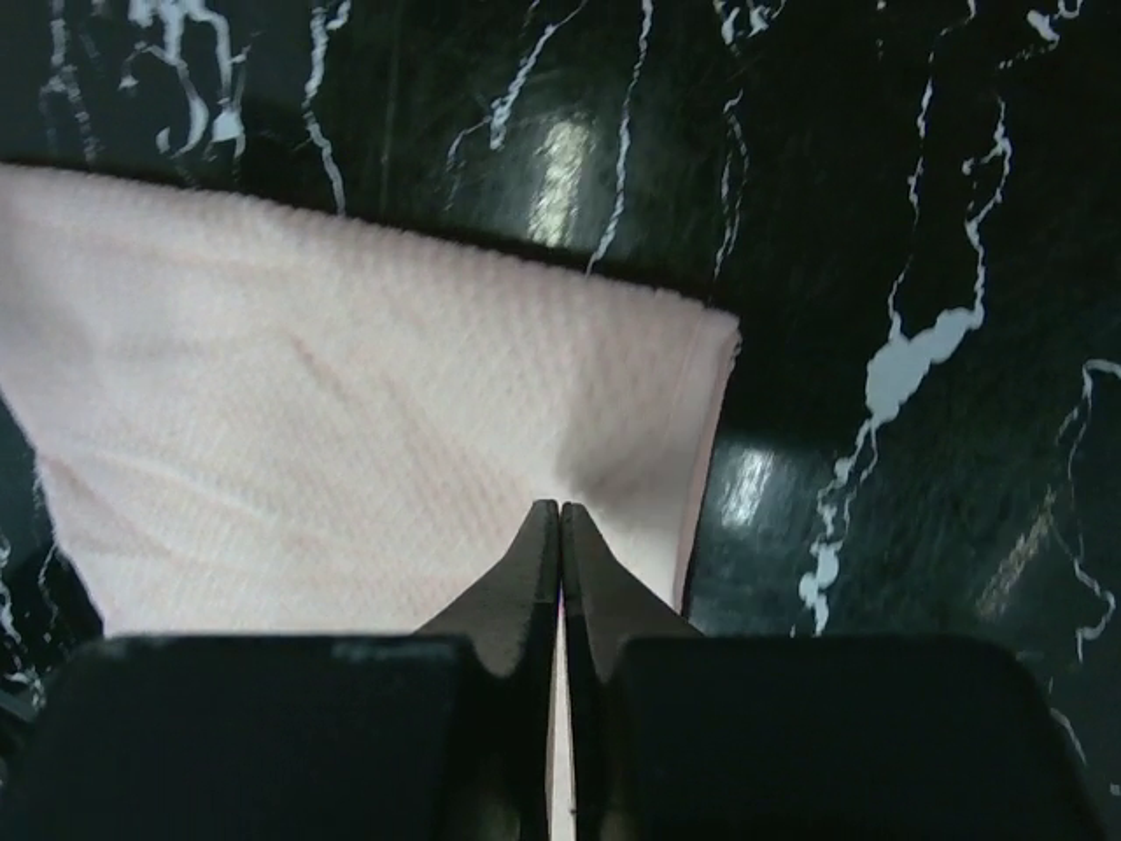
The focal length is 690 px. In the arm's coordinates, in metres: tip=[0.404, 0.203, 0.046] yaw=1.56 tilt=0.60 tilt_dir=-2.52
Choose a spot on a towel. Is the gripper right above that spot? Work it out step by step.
Towel: pixel (298, 419)
Where the gripper would land: (592, 476)
Error right in the picture ≈ -0.089 m
Error up in the picture ≈ 0.002 m
Picture right, in the arm's axes = (cos(yaw), sin(yaw)) = (cos(1.56), sin(1.56)) = (0.011, 1.000)
Picture up, in the arm's axes = (-sin(yaw), cos(yaw)) = (-1.000, 0.011)
Move = error right × picture right + error up × picture up = -0.089 × (0.011, 1.000) + 0.002 × (-1.000, 0.011) = (-0.003, -0.089) m
Target = tip + move = (0.404, 0.203) + (-0.003, -0.089) = (0.401, 0.114) m
Length of the move = √((-0.003)² + (-0.089)²) = 0.089 m
Lined up (within 0.02 m)? 0.089 ≥ 0.02, so no
